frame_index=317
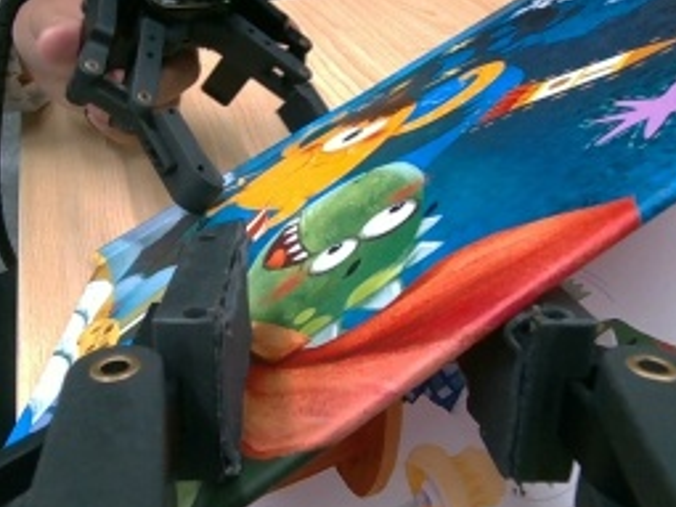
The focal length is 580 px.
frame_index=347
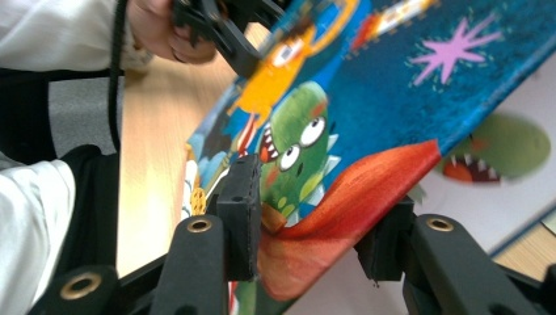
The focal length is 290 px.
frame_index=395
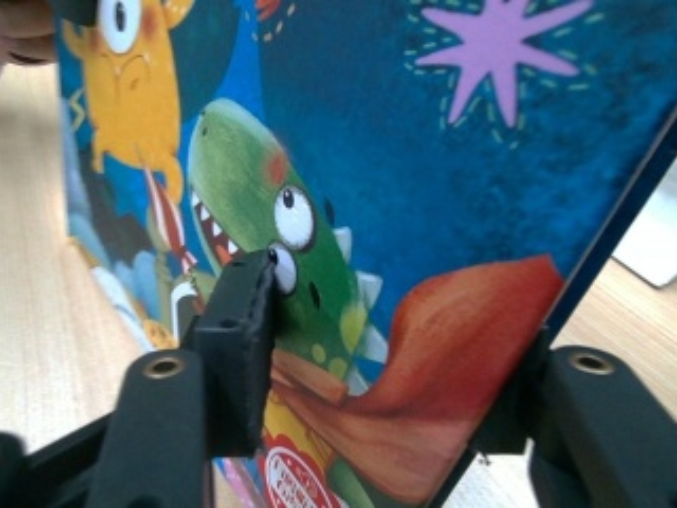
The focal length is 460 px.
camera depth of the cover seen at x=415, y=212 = 7.0 cm
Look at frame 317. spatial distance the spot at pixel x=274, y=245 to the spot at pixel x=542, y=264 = 9.4 cm
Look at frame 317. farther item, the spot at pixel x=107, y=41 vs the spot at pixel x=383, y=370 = the spot at pixel x=107, y=41
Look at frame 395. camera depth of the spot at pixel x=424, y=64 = 6.4 cm
